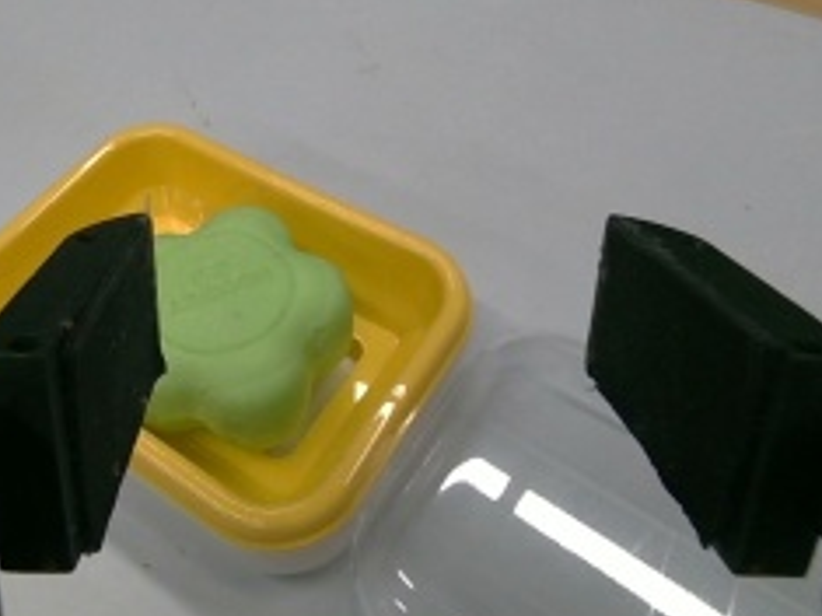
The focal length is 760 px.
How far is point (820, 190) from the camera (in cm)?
25.3
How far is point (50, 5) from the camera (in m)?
0.36
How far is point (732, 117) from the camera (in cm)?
27.8
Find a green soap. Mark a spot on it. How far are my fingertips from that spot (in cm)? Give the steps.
Where the fingertips would meet: pixel (370, 285), depth ~ 11.2 cm
Green soap: pixel (253, 299), depth ~ 18.9 cm
Forward = object depth - fingertip depth = 18.9 - 11.2 = 7.7 cm
Right of the fingertips ~ -2.3 cm
Down from the fingertips ~ 0.8 cm
Total distance = sqrt(forward**2 + right**2 + down**2) = sqrt(7.7**2 + (-2.3)**2 + 0.8**2) = 8.1 cm
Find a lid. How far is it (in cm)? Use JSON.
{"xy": [536, 558], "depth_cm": 18.8}
